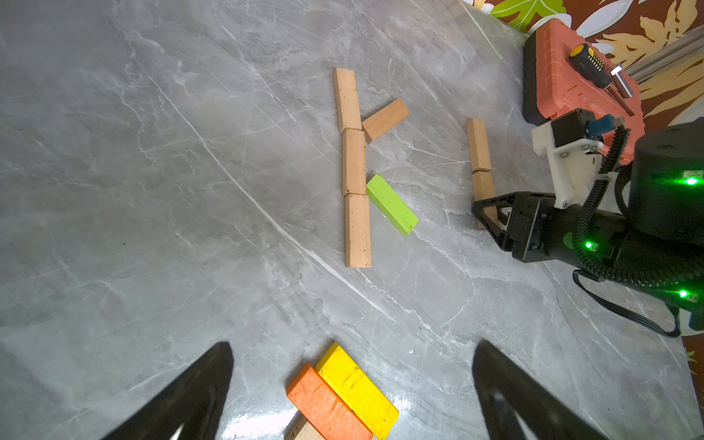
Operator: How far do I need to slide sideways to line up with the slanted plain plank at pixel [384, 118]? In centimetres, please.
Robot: The lateral offset of the slanted plain plank at pixel [384, 118] from the gripper fingertips is 4.4 centimetres right.
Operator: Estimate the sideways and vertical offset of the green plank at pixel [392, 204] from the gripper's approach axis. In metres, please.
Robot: The alignment correction needed for the green plank at pixel [392, 204] in the end effector's frame is 0.051 metres right and 0.032 metres down.
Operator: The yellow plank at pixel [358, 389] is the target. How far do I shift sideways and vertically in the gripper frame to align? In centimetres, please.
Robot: To center the yellow plank at pixel [358, 389] on the tool axis, the gripper moves 0.7 centimetres right and 15.3 centimetres down.
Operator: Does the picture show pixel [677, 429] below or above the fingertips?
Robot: In the picture, pixel [677, 429] is below the fingertips.
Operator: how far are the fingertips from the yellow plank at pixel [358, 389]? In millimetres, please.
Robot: The separation between the fingertips and the yellow plank at pixel [358, 389] measures 172 millimetres.
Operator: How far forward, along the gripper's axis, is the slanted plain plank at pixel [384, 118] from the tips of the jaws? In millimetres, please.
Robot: Looking down the gripper's axis, the fingertips are behind the slanted plain plank at pixel [384, 118] by 272 millimetres.
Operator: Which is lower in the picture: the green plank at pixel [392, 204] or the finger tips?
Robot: In the picture, the finger tips appear lower than the green plank at pixel [392, 204].
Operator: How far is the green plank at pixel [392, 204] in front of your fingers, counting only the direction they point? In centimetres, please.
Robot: The along-axis distance from the fingertips to the green plank at pixel [392, 204] works out to 20.6 centimetres.
